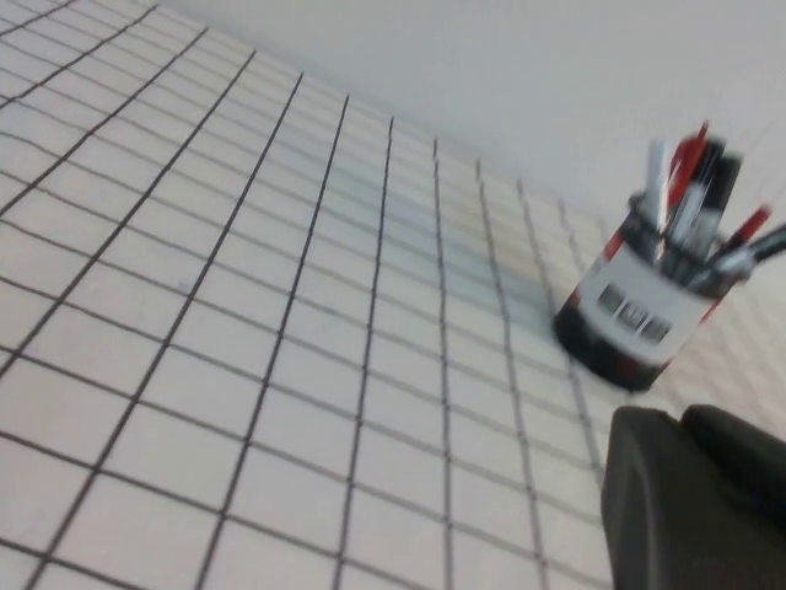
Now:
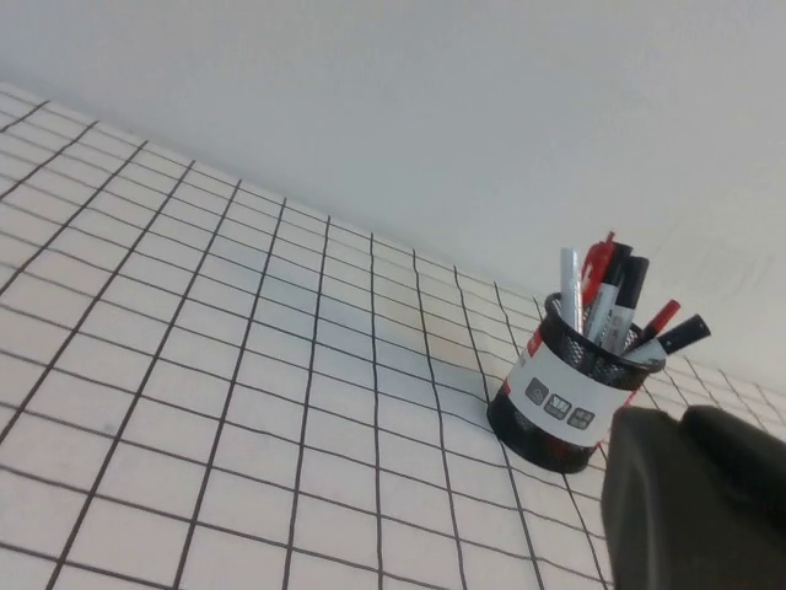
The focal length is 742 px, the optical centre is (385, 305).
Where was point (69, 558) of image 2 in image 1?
[142, 398]
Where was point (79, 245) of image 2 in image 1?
[147, 117]
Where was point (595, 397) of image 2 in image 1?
[674, 306]
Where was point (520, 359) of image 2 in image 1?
[593, 268]
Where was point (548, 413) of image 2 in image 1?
[620, 325]
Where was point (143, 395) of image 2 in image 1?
[214, 261]
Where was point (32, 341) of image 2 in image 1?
[104, 198]
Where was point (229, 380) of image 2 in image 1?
[297, 260]
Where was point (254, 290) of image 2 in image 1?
[320, 180]
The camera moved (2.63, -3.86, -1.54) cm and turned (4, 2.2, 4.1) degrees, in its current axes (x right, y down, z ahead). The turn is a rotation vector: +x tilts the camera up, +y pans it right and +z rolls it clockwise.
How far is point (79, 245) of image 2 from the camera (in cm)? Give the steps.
Same point in image 1: (147, 117)
Lens distortion: small
Without the rotation = (147, 117) rotated by (-4, -2.2, -4.1) degrees = (108, 187)
Disparity in y = 187 - 245 = -58 px
Pixels from centre = 187 - 305 = -118 px
Depth = (focal length × move down - pixels from centre × move ahead) / disparity = (742 × (-3.86) - (-118) × (-1.54)) / (-58) = (-2864.12 - 181.72) / (-58) = -3045.84 / (-58) = 52.5 cm
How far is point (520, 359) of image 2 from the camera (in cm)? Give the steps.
Same point in image 1: (593, 268)
Lens distortion: small
Without the rotation = (593, 268) rotated by (-4, -2.2, -4.1) degrees = (561, 306)
Disparity in y = 306 - 359 = -53 px
Pixels from centre = 306 - 305 = 1 px
Depth = (focal length × move down - pixels from centre × move ahead) / disparity = (742 × (-3.86) - 1 × (-1.54)) / (-53) = (-2864.12 - (-1.54)) / (-53) = -2862.58 / (-53) = 54.0 cm
